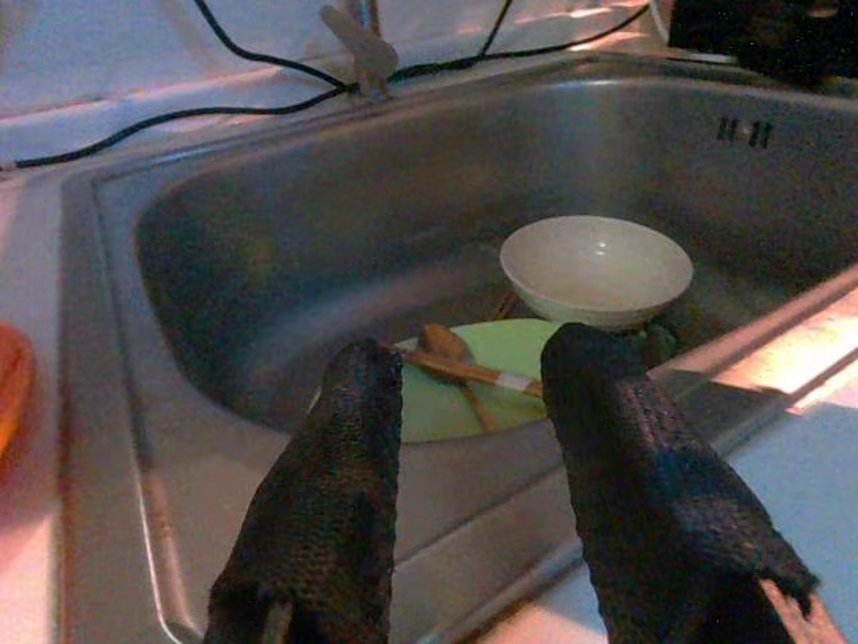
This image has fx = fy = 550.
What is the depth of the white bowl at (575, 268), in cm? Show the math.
Actual size ≈ 15.9 cm
Edges: (500, 255), (686, 287)
Size in pixels = √((686 − 500)² + (287 − 255)²) = 189 px
Distance from the camera = focal length × actual size / size in pixels = 550 × 15.9 / 189 = 46.3 cm
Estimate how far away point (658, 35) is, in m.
0.572
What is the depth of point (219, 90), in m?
0.460
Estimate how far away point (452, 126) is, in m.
0.489
